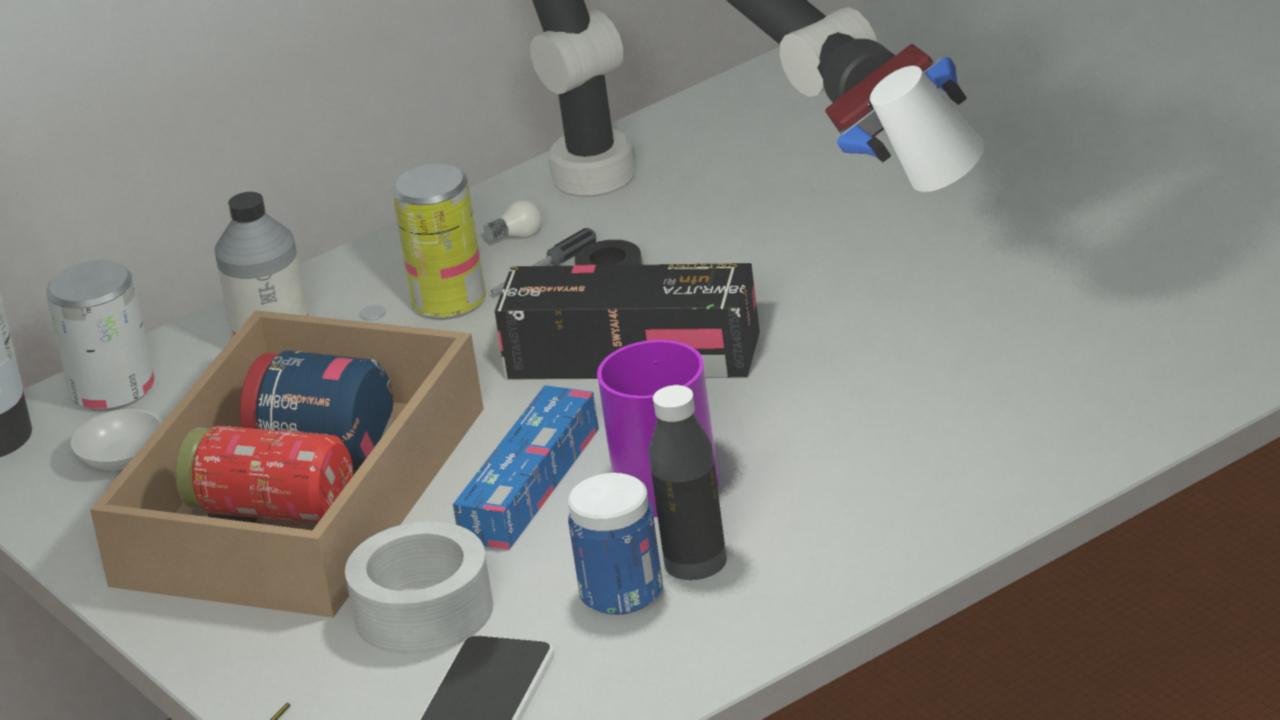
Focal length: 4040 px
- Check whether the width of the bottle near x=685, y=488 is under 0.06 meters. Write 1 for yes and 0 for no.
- 1
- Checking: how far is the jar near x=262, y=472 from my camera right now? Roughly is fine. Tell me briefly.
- Looks like 3.2 meters.
